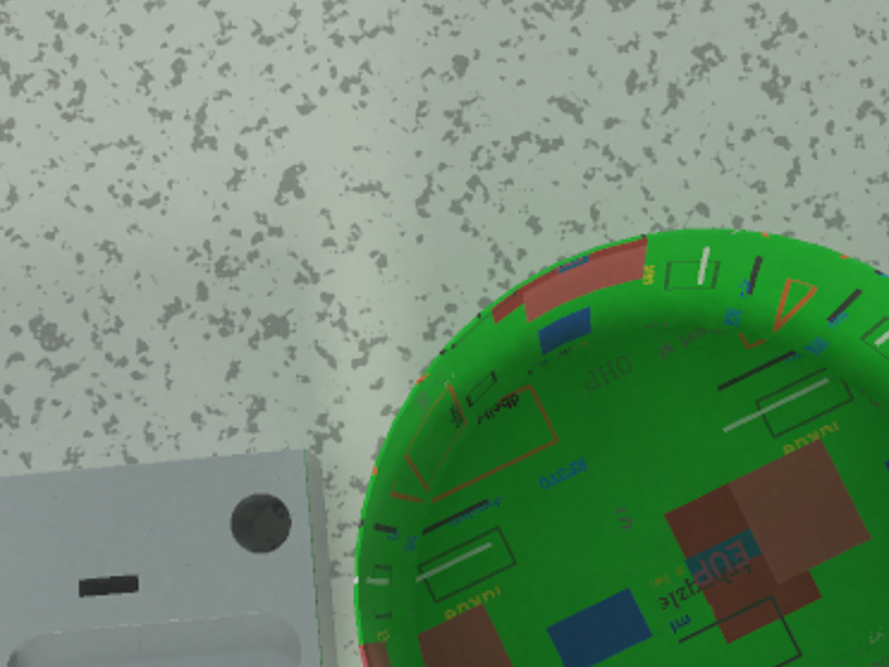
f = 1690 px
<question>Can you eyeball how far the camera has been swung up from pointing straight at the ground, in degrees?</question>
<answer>11°</answer>
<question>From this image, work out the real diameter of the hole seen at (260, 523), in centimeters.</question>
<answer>2.3 cm</answer>
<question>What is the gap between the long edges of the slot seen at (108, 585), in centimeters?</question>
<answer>0.7 cm</answer>
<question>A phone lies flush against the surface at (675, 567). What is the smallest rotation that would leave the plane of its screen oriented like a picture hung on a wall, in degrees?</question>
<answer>90°</answer>
